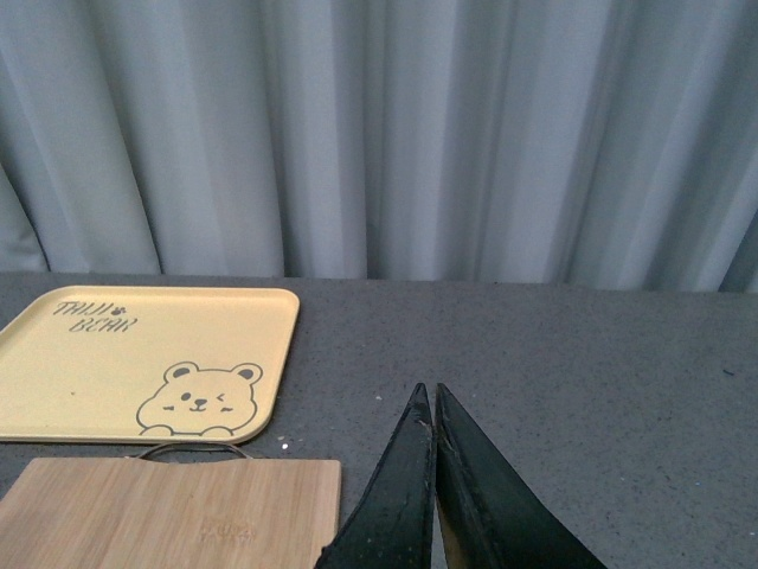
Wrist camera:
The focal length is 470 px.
Would the bear drawing at (198,402) go between two walls 6 centimetres apart?
nope
Range to the bear drawing at (198,402)? Roughly is fine. Say it as you would aloud.
forty-three centimetres
